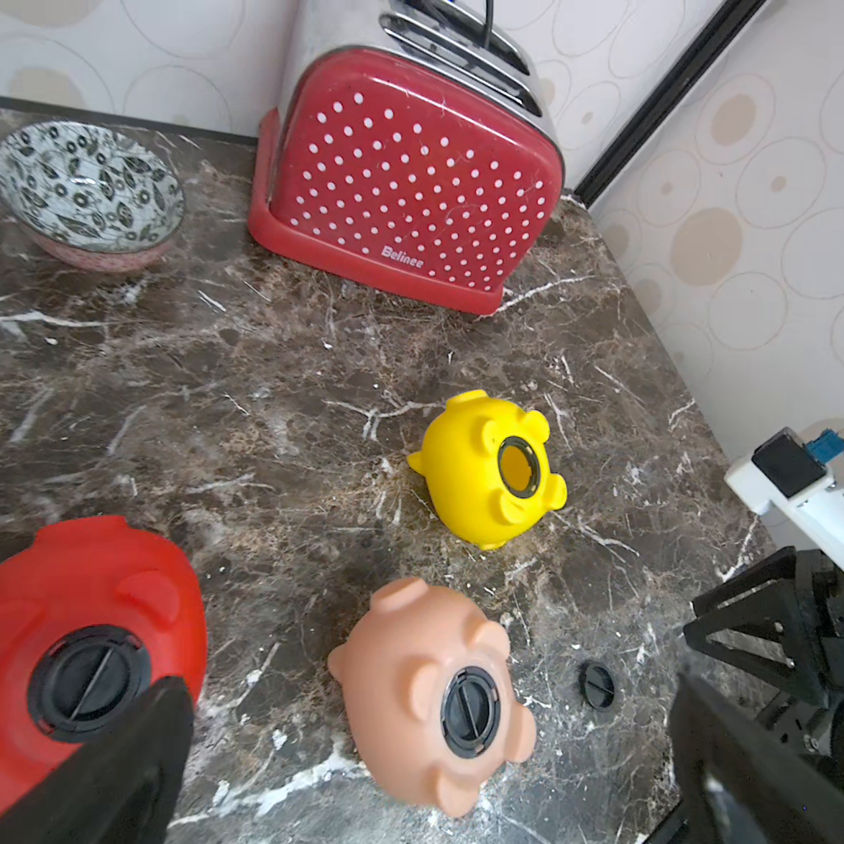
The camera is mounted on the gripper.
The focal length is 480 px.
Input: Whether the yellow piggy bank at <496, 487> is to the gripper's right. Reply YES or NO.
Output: YES
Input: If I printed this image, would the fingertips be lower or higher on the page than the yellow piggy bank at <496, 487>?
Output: lower
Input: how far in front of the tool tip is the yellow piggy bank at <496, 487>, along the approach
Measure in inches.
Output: 9.4
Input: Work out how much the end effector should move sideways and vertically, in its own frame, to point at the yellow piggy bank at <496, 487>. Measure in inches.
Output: right by 1.9, down by 4.2
